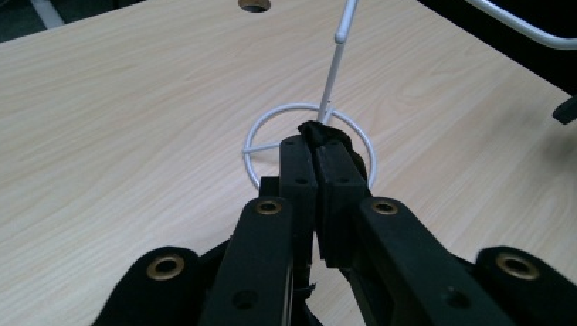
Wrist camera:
**Question:** Can you measure the black strap at pixel (316, 131) to the spot at pixel (30, 223) (centimetres)?
**Answer:** 26.8

**Question:** Estimate the distance that separates the spot at pixel (176, 268) and the spot at pixel (141, 57). (Unit: centimetres)
**Answer:** 38.3

**Question:** What's the distance from my viewpoint to the spot at pixel (80, 33) (centimetres)?
**Answer:** 38.7

**Question:** the depth at the black strap at pixel (316, 131) (centimetres)?
**Answer:** 12.2

**Question:** ok so the spot at pixel (374, 213) and the spot at pixel (141, 57), which one is further away from the camera in this shot
**Answer:** spot at pixel (141, 57)

**Question:** How much distance lies between the spot at pixel (374, 213) and the spot at pixel (80, 33), point to point (centimetres)?
**Answer:** 45.9

**Question:** How far away from the viewer does the spot at pixel (469, 97) sit (centimetres)?
**Answer:** 40.7

**Question:** The spot at pixel (30, 223) is further than the spot at pixel (176, 268) by how much (centimetres)?
**Answer:** 19.1

